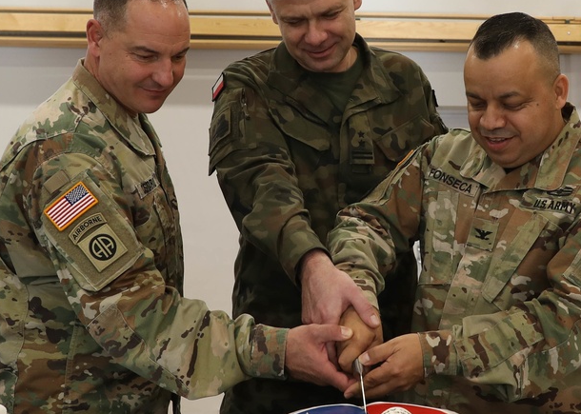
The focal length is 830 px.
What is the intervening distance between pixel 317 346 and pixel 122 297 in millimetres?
396

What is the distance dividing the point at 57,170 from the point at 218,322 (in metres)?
0.43

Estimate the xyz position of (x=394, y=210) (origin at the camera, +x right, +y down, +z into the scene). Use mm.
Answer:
(250, 9, 1966)

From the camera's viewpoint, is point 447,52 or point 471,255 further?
point 447,52

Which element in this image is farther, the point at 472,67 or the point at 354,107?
the point at 354,107

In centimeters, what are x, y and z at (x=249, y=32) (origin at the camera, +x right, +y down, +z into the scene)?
(-22, -94, 454)

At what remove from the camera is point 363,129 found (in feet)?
7.02

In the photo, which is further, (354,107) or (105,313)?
(354,107)

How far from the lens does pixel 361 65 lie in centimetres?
223

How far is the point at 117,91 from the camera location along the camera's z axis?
193cm

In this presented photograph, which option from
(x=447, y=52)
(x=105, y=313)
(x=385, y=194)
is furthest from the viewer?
(x=447, y=52)

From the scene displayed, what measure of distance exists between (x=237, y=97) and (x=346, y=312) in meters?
0.72

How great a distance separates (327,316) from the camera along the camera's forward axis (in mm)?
1717

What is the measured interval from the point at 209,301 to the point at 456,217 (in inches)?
117

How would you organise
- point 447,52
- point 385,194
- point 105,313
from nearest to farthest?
point 105,313
point 385,194
point 447,52

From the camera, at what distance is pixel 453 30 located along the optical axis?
457 cm

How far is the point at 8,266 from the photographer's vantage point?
183 cm

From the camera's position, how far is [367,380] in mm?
1632

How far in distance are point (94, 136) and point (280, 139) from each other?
0.54 meters

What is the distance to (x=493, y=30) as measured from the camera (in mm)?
1804

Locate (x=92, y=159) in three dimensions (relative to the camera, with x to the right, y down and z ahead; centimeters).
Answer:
(-40, -10, 170)

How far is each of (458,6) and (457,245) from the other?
10.4 ft

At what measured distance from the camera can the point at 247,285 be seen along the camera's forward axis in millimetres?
2243
